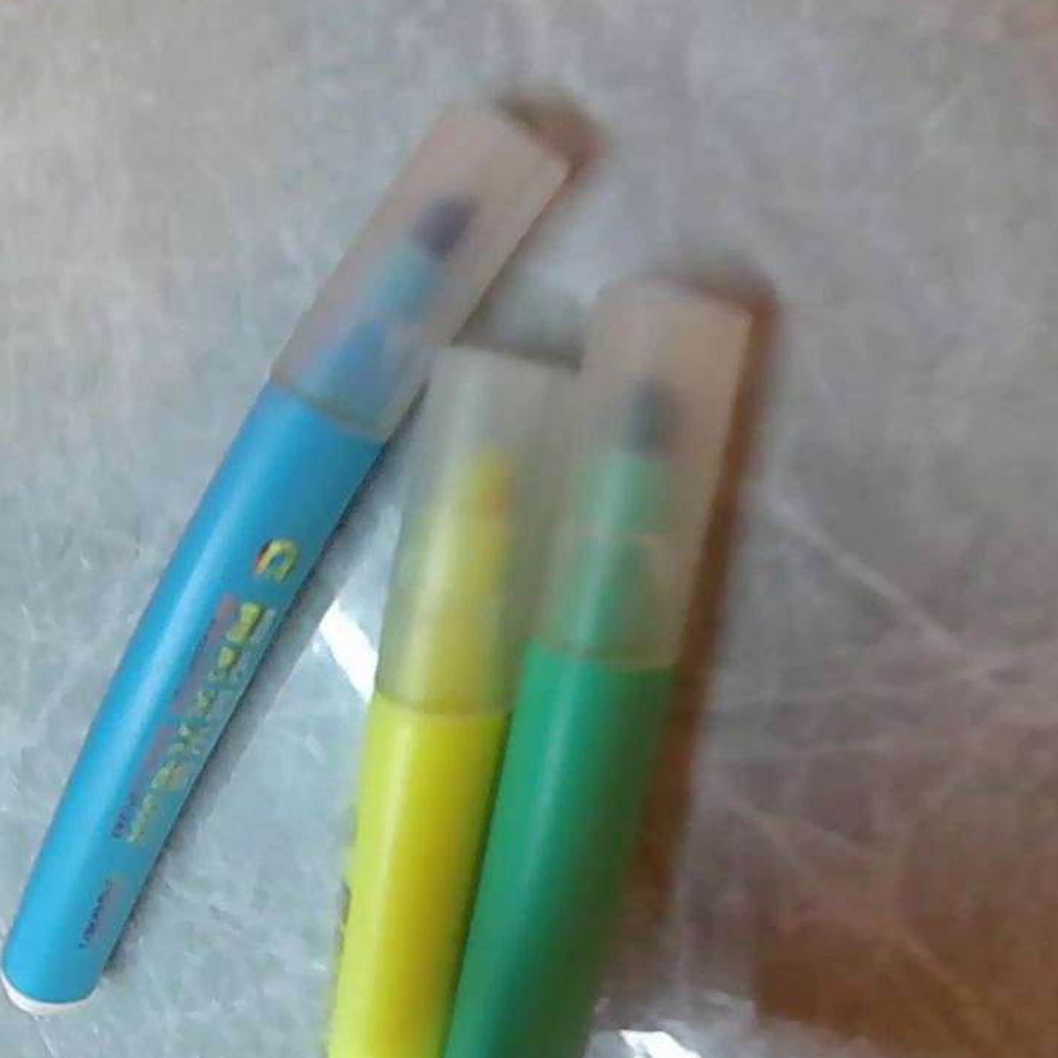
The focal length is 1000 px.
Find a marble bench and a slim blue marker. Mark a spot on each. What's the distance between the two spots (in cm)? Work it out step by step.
Marble bench: pixel (1048, 548), depth ≈ 9.2 cm
Slim blue marker: pixel (191, 711), depth ≈ 11.2 cm
Difference across the image ≈ 9.5 cm
Depth difference = 11.2 - 9.2 = 2.0 cm
Distance = √(difference across the image² + depth difference²) = √(9.5² + 2.0²) = 9.7 cm
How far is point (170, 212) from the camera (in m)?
0.12
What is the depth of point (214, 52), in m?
0.11
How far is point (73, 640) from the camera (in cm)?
12.7
